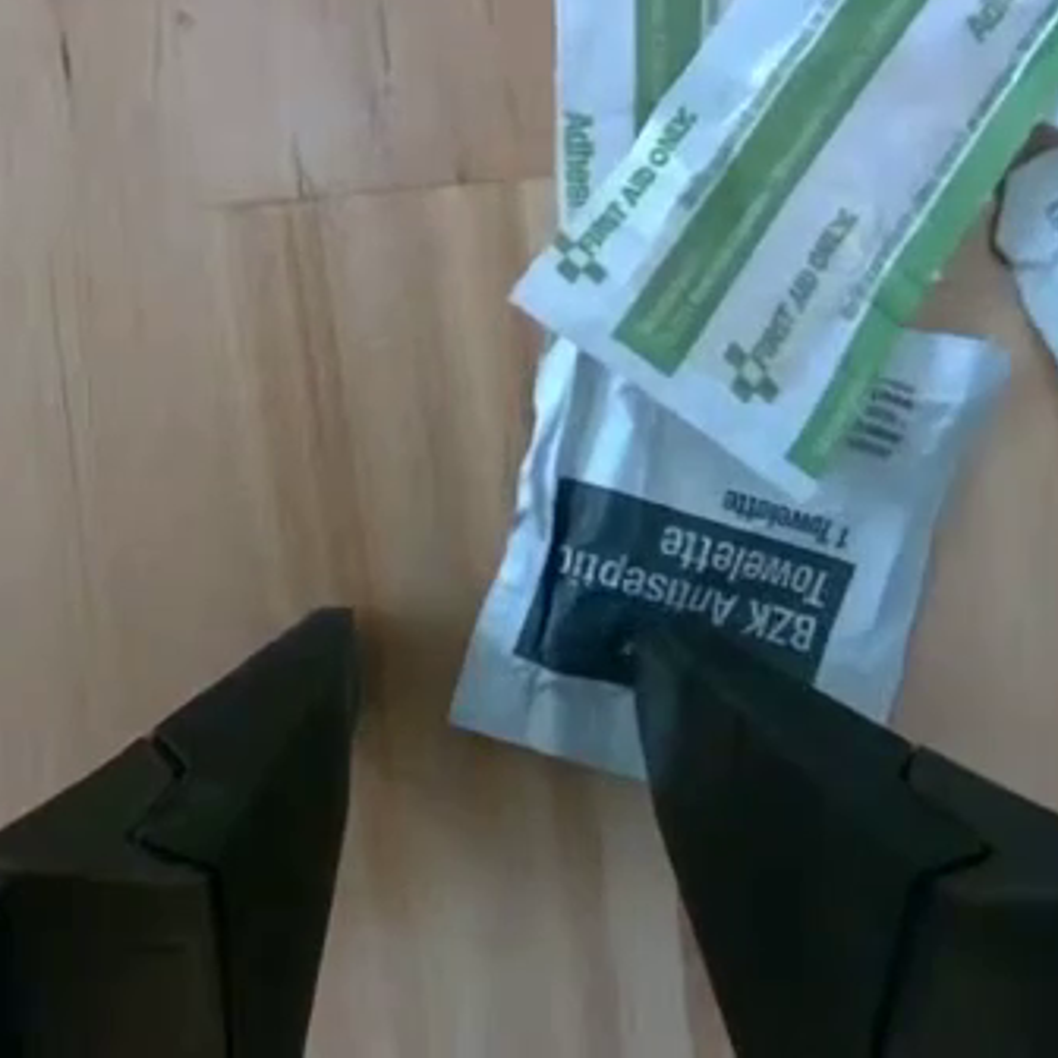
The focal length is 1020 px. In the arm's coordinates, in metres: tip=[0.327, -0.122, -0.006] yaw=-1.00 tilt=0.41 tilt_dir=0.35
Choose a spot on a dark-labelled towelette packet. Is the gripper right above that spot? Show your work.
Dark-labelled towelette packet: pixel (719, 555)
Spot straight below the gripper: (501, 679)
Gap right in the picture ~ 0.019 m
Gap up in the picture ~ 0.014 m
Picture right, in the arm's axes = (cos(yaw), sin(yaw)) = (cos(-1.00), sin(-1.00)) = (0.540, -0.841)
Picture up, in the arm's axes = (-sin(yaw), cos(yaw)) = (0.841, 0.540)
Move = gap right * picture right + gap up * picture up = 0.019 * (0.540, -0.841) + 0.014 * (0.841, 0.540) = (0.022, -0.008) m
Target = tip + move = (0.327, -0.122) + (0.022, -0.008) = (0.349, -0.130) m
Distance to move = sqrt(0.022**2 + (-0.008)**2) = 0.023 m
Lined up (within 0.02 m)? 0.023 >= 0.02, so no
